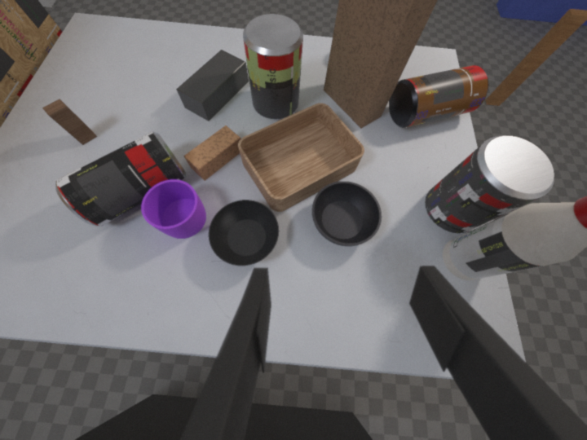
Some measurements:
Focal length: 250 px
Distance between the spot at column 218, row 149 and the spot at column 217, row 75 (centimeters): 12.9
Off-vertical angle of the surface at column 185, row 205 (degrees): 90
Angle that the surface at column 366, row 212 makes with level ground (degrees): 51
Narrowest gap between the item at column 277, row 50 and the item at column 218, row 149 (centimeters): 6.2
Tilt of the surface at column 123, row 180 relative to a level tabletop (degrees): 41
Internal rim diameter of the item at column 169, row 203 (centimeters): 5.6
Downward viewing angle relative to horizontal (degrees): 68
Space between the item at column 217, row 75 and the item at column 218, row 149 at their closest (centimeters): 4.7
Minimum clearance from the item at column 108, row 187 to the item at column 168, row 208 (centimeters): 0.6
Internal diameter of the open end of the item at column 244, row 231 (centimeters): 8.0
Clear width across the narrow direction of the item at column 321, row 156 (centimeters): 9.9
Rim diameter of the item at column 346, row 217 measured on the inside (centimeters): 8.1
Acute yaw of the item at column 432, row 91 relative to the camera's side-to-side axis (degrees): 17
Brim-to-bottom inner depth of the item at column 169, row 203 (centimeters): 4.1
